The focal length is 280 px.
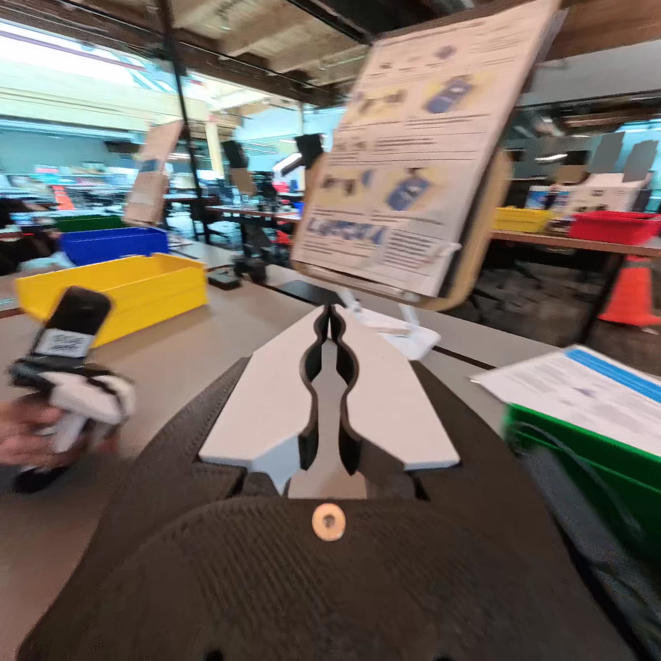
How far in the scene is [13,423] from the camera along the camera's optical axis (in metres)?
0.26

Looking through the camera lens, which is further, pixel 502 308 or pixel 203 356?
pixel 502 308

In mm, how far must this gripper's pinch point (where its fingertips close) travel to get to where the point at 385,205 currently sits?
343

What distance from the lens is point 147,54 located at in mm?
4702

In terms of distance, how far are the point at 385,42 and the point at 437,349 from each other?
57.7cm

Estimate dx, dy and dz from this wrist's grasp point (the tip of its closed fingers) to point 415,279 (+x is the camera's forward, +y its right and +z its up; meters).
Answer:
(0.243, 0.121, 0.059)

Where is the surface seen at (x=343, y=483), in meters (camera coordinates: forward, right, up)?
(0.294, 0.013, -0.163)

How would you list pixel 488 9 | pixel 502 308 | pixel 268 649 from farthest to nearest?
pixel 502 308, pixel 488 9, pixel 268 649

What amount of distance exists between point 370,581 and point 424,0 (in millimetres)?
5232

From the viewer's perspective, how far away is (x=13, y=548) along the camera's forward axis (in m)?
0.24

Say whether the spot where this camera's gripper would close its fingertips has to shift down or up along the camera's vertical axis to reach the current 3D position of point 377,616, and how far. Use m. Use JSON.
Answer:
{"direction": "down", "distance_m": 0.055}

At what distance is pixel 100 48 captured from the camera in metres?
4.44

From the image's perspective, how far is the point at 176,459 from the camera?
0.06 m

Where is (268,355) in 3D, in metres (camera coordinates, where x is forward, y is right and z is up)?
(0.097, -0.022, -0.009)

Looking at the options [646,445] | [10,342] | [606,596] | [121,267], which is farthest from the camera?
[121,267]

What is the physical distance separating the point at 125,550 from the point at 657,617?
252mm

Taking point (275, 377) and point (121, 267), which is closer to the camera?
point (275, 377)

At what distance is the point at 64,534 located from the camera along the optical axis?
24.8 cm

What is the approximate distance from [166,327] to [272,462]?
24.72 inches

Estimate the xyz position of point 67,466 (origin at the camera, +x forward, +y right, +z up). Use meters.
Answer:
(0.301, -0.286, -0.148)

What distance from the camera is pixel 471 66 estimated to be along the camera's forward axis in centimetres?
40.3

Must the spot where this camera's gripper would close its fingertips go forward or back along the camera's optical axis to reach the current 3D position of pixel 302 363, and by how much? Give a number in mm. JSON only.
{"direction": "back", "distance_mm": 59}

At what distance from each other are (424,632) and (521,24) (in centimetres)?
63.0

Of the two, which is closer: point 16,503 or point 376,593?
point 376,593

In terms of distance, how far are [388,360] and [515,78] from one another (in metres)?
0.49

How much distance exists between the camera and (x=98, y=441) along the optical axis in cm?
26.0

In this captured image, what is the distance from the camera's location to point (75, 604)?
4.4cm
